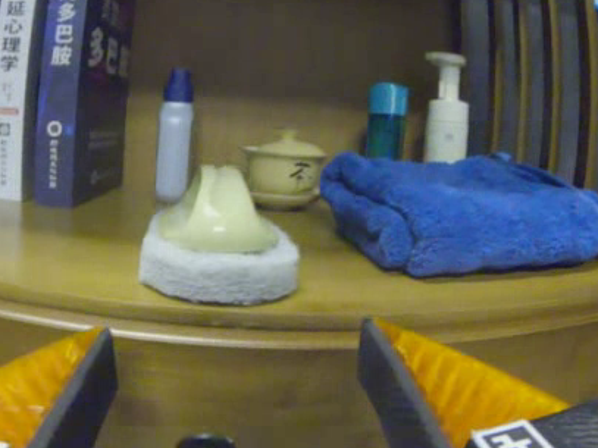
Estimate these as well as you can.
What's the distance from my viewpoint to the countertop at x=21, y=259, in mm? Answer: 222
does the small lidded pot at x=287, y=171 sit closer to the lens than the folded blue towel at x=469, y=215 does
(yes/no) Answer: No.
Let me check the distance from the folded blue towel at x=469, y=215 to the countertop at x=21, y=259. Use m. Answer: 0.243
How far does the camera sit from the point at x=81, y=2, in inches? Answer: 12.8
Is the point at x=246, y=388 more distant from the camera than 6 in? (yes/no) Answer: Yes.
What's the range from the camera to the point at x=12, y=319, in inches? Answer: 6.8
